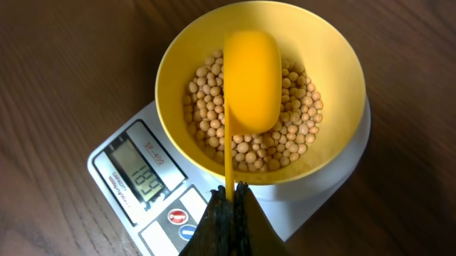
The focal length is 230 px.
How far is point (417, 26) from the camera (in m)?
0.238
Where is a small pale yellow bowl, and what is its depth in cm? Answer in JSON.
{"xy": [314, 45], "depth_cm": 15.3}
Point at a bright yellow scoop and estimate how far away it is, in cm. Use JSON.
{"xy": [252, 71], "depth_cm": 12.0}
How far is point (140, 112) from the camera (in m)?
0.198
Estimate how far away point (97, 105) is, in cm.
22.8
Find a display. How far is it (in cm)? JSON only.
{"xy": [147, 185], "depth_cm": 18.1}
